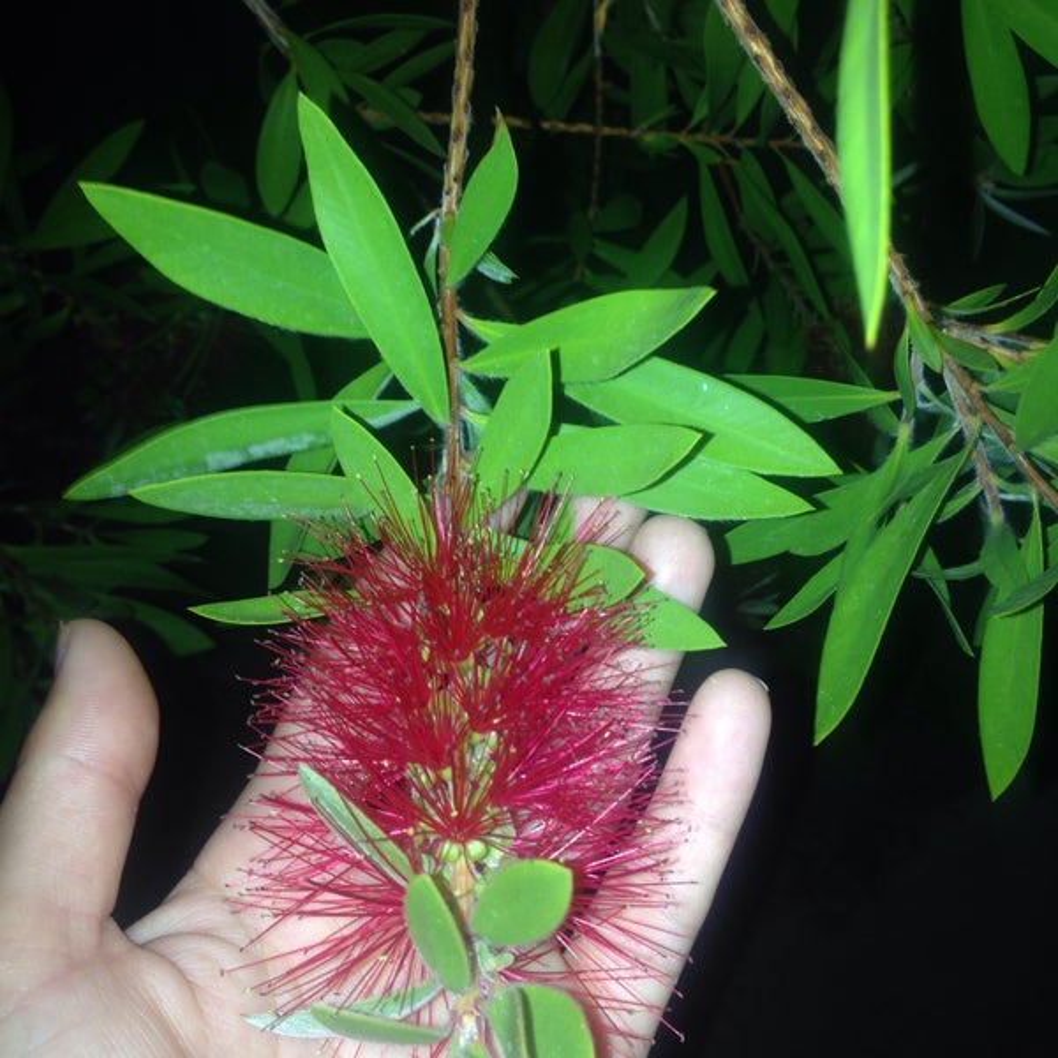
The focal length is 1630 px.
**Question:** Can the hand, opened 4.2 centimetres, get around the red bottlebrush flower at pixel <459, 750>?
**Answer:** Nope.

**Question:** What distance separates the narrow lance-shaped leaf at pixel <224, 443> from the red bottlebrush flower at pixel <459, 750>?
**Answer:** My estimate is 6.7 centimetres.

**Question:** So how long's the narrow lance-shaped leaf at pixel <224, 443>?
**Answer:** My estimate is 6.1 centimetres.

